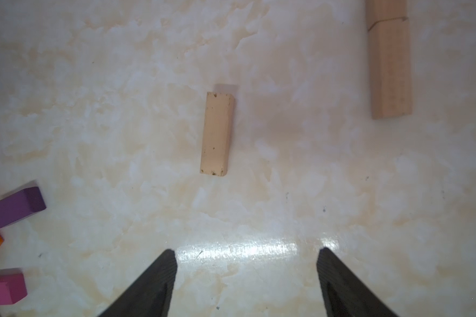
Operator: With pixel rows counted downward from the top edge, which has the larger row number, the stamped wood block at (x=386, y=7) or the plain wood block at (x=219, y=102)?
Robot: the plain wood block
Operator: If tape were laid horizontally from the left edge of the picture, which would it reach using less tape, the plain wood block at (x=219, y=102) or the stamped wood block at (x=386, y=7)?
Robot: the plain wood block
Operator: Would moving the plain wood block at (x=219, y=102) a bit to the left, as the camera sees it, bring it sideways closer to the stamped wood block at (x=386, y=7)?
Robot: no
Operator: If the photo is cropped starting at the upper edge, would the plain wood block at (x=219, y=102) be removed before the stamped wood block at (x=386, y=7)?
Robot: no
